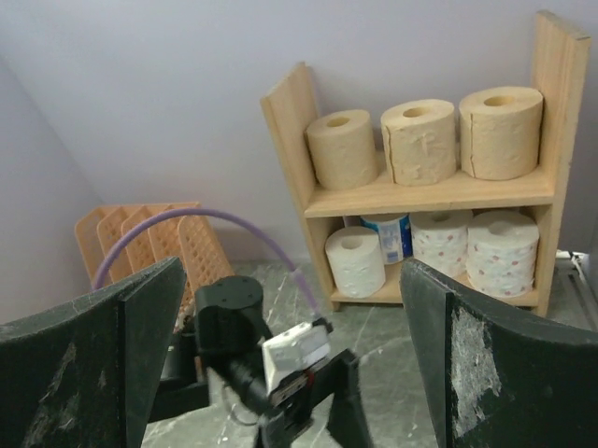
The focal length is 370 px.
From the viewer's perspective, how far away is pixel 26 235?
84.7 centimetres

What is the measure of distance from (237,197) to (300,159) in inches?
13.54

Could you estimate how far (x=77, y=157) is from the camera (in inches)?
38.55

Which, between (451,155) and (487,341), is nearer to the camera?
(487,341)

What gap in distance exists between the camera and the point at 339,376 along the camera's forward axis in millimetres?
385

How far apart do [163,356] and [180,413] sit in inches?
11.68

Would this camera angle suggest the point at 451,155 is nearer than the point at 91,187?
Yes

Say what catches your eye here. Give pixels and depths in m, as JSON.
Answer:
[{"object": "shelf", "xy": [420, 196], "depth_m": 0.582}]

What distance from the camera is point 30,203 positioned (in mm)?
861

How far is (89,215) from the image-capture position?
2.930ft

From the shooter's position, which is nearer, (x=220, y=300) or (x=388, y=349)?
(x=220, y=300)

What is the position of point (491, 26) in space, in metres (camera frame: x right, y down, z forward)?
(0.297, -0.311, 0.580)

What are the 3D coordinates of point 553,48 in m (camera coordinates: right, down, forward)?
(0.324, -0.227, 0.475)

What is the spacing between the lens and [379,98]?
0.695 m

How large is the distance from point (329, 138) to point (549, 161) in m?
0.323

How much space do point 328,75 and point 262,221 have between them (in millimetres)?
412

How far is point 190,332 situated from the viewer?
16.20 inches

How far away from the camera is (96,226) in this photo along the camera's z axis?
2.977 feet
